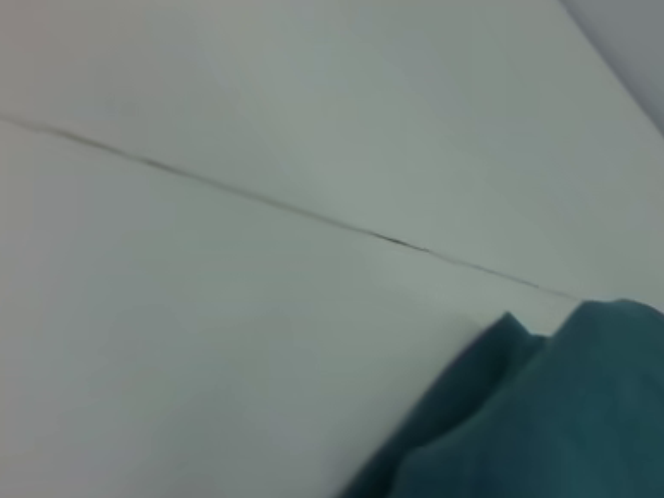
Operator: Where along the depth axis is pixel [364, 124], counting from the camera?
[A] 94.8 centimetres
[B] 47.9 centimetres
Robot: B
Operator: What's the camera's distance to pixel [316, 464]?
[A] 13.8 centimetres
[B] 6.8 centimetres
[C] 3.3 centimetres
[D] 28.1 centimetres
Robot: D
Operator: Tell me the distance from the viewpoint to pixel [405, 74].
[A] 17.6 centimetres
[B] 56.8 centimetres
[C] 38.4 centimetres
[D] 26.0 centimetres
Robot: B
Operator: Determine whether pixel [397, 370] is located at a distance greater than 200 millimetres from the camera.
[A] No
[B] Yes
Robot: B
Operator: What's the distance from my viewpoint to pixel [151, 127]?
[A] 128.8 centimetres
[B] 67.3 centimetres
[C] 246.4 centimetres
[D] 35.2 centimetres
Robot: D
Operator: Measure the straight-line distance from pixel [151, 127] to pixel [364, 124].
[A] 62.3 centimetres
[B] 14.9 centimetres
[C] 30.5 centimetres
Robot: B
